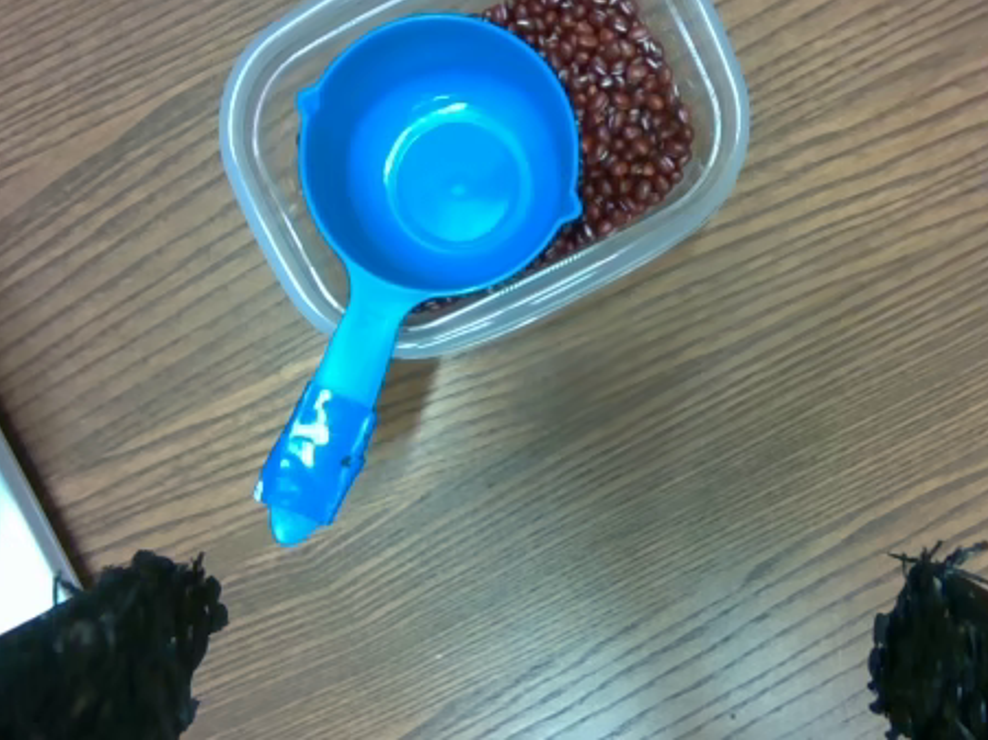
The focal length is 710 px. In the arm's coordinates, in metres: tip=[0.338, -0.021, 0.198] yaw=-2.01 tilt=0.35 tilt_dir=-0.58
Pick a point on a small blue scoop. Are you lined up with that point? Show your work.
Small blue scoop: at (437, 139)
Spot straight below the gripper: (532, 386)
Error right in the image ≈ -0.035 m
Error up in the image ≈ 0.096 m
Image right, in the arm's axes = (cos(yaw), sin(yaw)) = (cos(-2.01), sin(-2.01)) = (-0.425, -0.905)
Image up, in the arm's axes = (-sin(yaw), cos(yaw)) = (0.905, -0.425)
Move = error right × image right + error up × image up = -0.035 × (-0.425, -0.905) + 0.096 × (0.905, -0.425) = (0.102, -0.009) m
New position = tip + move = (0.338, -0.021) + (0.102, -0.009) = (0.440, -0.030) m
Distance to move = √(0.102² + (-0.009)²) = 0.102 m
Lined up (within 0.02 m)? 0.102 ≥ 0.02, so no
